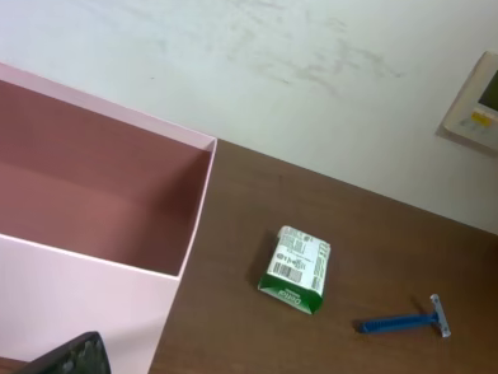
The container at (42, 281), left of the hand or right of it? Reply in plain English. With respect to the fingers, the container at (42, 281) is located on the left.
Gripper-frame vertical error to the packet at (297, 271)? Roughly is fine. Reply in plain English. For the arm to point straight at the packet at (297, 271), its up/down shift in the gripper frame is 0.14 m down.
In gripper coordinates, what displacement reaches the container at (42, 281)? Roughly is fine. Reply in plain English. In the gripper frame, the offset from the fingertips to the container at (42, 281) is 0.13 m to the left, 0.05 m down and 0.10 m forward.
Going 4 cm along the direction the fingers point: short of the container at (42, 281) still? Yes
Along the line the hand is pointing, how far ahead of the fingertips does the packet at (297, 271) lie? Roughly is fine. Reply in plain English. Along where the gripper points, the separation between its tips and the packet at (297, 271) is 0.24 m.
